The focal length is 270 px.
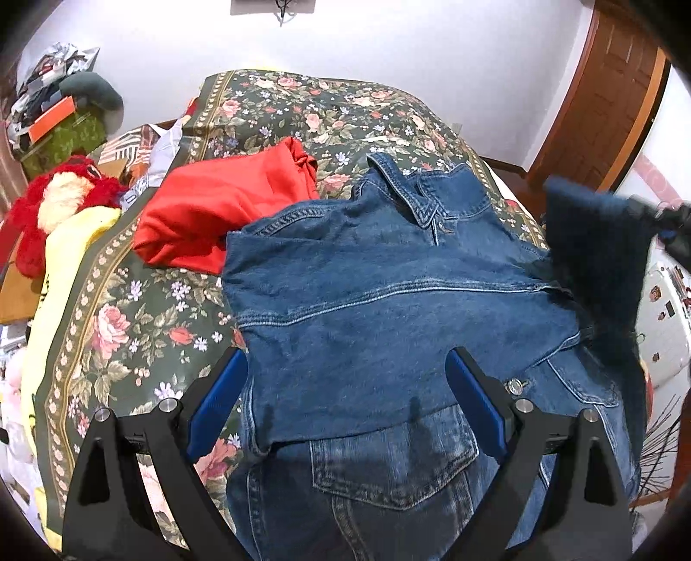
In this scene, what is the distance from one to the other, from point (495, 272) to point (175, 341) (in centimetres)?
33.5

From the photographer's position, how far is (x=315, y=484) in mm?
129

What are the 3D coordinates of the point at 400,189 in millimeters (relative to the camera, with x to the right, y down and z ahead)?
(62, -101, 286)

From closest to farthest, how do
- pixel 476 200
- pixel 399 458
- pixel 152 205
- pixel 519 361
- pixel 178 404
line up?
pixel 178 404
pixel 399 458
pixel 519 361
pixel 152 205
pixel 476 200

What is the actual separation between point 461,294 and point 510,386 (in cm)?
9.3

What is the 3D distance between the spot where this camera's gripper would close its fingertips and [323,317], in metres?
0.088

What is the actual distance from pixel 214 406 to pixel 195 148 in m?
0.520

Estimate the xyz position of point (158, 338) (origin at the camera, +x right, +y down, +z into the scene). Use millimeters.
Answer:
(-174, 56, 196)

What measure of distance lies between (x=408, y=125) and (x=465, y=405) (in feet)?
1.916

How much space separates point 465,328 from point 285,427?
0.503ft

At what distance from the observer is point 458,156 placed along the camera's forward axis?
22.25 inches

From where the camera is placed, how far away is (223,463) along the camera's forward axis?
0.168 metres

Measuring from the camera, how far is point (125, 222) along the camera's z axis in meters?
0.272

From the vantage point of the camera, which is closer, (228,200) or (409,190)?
(228,200)

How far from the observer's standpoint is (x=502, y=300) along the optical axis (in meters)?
0.227

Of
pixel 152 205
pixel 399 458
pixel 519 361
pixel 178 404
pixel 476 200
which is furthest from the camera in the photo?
pixel 476 200

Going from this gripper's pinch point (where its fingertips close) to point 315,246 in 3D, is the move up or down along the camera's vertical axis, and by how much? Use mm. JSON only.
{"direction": "up", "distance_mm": 66}

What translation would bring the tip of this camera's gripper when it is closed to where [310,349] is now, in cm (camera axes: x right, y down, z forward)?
(-2.7, 1.9, 6.4)

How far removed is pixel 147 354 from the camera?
183 mm

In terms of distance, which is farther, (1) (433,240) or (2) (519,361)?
(1) (433,240)

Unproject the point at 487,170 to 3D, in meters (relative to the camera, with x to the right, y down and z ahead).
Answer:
(0.368, -0.280, 0.579)

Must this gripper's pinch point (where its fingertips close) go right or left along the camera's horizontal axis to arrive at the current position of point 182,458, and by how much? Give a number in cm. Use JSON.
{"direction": "left", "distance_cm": 4.2}

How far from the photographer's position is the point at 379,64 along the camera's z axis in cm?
108.3

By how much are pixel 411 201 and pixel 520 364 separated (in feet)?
0.663

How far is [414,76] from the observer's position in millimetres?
1161

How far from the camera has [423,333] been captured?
191mm

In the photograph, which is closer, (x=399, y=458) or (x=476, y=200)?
(x=399, y=458)
